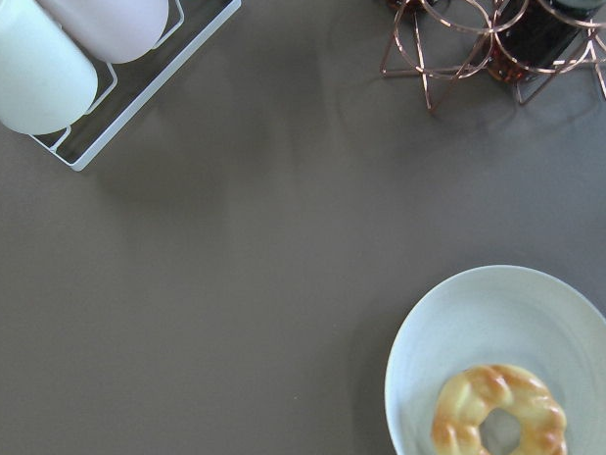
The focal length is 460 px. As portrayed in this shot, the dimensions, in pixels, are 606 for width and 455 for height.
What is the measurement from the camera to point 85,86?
1.062 feet

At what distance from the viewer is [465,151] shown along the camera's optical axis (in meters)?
0.432

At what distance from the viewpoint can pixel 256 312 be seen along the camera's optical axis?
38.1cm

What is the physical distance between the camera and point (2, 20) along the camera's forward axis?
0.261 m

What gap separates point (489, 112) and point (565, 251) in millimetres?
148

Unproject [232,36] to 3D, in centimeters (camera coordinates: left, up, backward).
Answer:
(6.9, 18.7, -44.8)

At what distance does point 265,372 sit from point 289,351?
0.025 m

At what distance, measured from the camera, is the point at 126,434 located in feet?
1.150

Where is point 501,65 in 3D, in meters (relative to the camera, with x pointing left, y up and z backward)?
(-0.191, 0.155, -0.438)

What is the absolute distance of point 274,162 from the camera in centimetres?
41.6

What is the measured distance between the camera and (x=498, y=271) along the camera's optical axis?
38.3 cm

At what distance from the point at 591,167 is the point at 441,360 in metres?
0.240

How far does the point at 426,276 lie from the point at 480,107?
0.178 metres

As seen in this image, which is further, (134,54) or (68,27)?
(134,54)

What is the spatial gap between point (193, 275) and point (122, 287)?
0.192ft

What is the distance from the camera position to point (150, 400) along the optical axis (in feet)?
1.175

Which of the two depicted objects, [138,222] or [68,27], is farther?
[138,222]

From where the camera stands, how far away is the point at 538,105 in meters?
0.450

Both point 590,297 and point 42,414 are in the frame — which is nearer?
point 42,414

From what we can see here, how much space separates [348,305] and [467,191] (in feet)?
0.507

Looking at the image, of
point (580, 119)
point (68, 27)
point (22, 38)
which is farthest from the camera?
point (580, 119)

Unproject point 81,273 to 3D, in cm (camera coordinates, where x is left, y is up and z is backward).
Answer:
(18.5, -3.8, -37.9)

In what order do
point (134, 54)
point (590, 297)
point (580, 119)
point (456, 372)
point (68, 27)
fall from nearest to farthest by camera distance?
point (68, 27), point (134, 54), point (456, 372), point (590, 297), point (580, 119)
